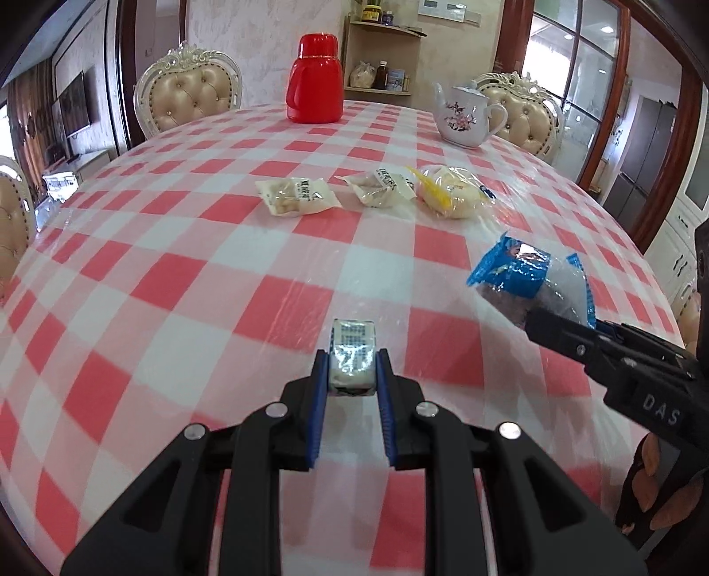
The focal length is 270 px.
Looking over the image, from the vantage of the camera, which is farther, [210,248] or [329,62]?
[329,62]

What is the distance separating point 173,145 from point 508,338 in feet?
2.261

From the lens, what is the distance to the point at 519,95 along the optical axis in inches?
35.91

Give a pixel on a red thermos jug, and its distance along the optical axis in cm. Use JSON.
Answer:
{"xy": [315, 80], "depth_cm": 46.8}

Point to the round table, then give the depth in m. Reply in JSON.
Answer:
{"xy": [177, 248], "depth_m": 0.217}

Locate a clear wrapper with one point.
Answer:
(454, 192)

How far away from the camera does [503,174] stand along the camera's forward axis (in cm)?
44.9

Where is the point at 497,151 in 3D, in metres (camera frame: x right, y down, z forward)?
(0.384, -0.374, 0.582)

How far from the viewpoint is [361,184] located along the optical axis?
28.1 cm

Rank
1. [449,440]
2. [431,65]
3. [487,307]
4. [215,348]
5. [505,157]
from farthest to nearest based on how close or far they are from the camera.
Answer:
1. [431,65]
2. [505,157]
3. [487,307]
4. [215,348]
5. [449,440]

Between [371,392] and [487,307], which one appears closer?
[371,392]

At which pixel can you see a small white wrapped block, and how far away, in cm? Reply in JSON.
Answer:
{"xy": [352, 357], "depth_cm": 11.8}

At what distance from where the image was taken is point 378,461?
0.398 feet

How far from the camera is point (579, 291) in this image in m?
0.117

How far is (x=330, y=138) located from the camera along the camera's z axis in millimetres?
467

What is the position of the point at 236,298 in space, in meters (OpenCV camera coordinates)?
(-0.085, 0.005, 0.185)

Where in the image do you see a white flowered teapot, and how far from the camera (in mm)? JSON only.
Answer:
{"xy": [465, 116], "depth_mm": 472}

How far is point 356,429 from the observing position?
0.133 metres

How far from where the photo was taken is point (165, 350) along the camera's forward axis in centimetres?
14.8

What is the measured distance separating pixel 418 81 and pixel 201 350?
158.9cm

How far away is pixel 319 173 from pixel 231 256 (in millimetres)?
189

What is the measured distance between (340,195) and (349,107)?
0.644 m
